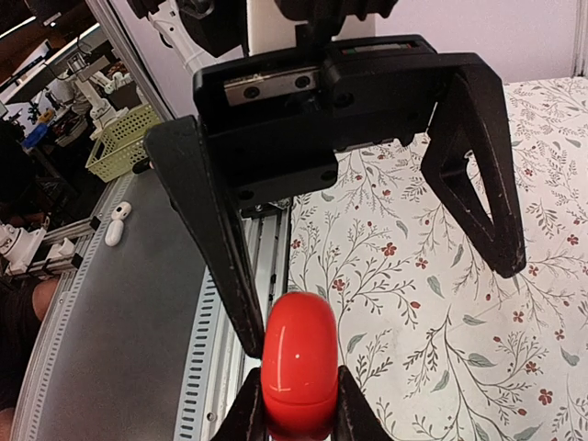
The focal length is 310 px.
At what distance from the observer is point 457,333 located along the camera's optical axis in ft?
0.925

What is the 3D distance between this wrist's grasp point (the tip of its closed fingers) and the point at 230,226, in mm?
54

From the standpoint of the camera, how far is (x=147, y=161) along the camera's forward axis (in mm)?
745

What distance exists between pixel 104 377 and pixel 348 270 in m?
0.406

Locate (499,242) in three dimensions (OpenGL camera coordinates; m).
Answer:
(0.077, -0.009, -0.100)

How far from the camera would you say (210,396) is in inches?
12.68

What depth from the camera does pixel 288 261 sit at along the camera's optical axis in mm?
425

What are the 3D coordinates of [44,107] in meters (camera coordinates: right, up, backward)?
(-2.919, 1.293, -2.686)

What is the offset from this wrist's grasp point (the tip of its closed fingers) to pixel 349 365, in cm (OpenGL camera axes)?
(5.6, -10.2, -20.9)

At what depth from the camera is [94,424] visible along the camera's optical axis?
33.1cm

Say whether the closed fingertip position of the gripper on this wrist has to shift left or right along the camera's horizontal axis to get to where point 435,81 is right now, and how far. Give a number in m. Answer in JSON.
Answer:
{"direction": "right", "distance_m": 0.053}

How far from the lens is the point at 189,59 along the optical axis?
14.96 inches

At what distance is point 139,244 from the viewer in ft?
1.828

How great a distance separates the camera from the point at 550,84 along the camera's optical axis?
0.471m

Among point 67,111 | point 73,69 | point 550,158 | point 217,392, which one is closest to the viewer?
point 217,392

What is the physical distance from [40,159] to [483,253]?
3663mm

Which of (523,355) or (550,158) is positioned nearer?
(523,355)

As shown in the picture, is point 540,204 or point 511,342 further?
point 540,204

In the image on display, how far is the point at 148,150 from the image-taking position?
9.0 centimetres

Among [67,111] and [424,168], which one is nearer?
[424,168]

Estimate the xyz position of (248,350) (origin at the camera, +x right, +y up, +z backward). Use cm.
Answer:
(-1.3, -3.7, -8.3)

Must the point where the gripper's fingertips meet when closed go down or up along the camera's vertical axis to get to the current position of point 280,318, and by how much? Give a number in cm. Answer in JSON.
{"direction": "up", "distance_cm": 2.5}

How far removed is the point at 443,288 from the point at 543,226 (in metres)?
0.164

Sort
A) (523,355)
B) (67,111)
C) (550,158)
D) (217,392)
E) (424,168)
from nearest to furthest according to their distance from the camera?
(424,168)
(523,355)
(217,392)
(550,158)
(67,111)

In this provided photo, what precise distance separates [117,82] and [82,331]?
3.107 ft

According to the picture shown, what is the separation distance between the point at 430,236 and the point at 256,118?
31.6cm

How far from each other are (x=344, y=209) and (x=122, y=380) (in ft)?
1.370
